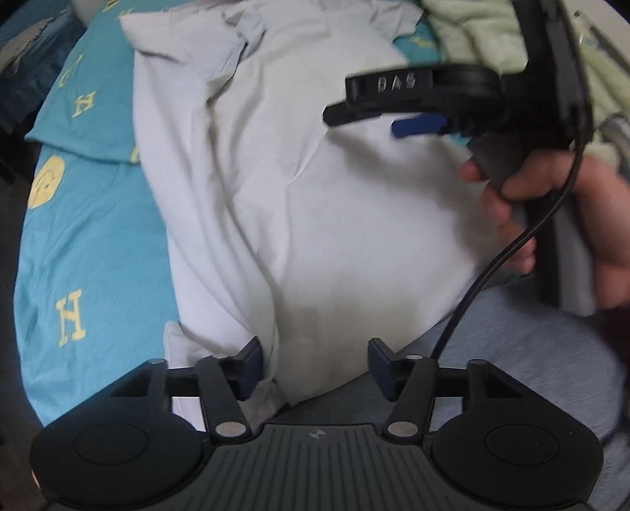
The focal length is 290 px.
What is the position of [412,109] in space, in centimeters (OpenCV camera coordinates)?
(5.4, -9.7, 14.7)

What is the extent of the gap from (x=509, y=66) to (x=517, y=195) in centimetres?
26.5

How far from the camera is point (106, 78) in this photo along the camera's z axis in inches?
11.15

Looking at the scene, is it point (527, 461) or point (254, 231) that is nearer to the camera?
point (527, 461)

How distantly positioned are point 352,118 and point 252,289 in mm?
141

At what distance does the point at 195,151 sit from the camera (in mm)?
237

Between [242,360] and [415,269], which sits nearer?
[242,360]

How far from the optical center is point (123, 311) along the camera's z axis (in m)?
0.21

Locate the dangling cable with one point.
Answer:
[508, 252]

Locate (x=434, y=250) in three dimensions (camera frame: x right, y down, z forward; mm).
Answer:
(98, -21, 239)

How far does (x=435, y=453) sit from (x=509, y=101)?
15.8cm

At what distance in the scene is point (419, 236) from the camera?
243mm

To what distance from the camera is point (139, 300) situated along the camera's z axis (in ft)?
0.69

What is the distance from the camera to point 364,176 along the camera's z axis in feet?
0.84

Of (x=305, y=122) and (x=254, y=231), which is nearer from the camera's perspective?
(x=254, y=231)

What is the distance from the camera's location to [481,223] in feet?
0.82

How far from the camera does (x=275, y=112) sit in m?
0.26

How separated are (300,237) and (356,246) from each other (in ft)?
0.15
